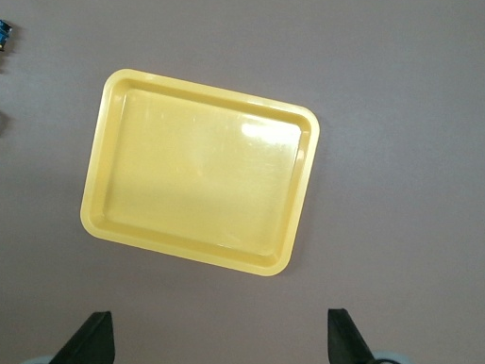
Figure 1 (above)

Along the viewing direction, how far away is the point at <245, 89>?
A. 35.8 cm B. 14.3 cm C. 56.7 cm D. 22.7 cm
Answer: C.
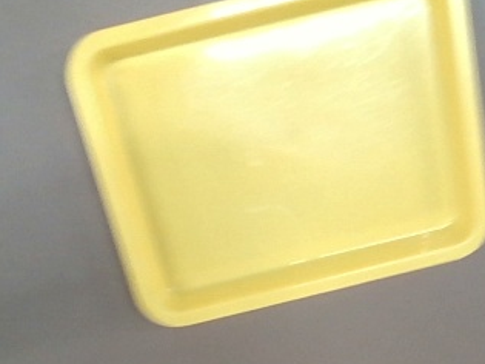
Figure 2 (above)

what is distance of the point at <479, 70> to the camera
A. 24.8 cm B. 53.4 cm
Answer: B.
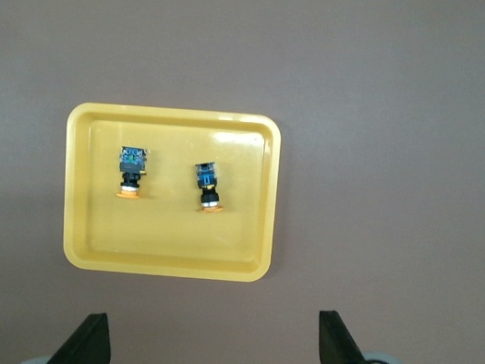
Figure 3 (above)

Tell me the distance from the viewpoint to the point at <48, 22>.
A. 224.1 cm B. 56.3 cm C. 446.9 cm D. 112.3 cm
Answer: B.
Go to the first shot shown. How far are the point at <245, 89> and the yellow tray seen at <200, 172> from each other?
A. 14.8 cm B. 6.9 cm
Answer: A.
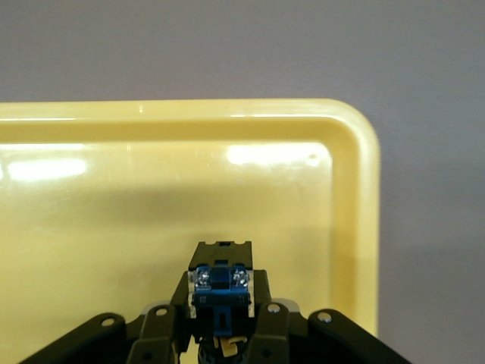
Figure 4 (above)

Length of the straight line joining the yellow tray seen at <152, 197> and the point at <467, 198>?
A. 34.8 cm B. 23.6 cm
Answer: B.
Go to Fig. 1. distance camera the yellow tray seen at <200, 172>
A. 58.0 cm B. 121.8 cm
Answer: A.
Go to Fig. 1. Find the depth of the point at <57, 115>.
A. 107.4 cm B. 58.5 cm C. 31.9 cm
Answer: B.
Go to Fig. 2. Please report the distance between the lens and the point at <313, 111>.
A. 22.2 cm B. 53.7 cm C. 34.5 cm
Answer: B.
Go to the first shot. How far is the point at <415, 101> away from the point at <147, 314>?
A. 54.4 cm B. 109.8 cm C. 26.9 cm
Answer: A.
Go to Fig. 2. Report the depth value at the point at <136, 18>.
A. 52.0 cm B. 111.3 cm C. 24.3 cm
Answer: A.
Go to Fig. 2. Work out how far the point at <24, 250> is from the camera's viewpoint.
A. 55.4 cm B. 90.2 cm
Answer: A.
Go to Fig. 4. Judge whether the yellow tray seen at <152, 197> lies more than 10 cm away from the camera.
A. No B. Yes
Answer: B.
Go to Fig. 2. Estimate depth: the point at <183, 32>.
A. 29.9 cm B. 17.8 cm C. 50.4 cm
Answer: C.
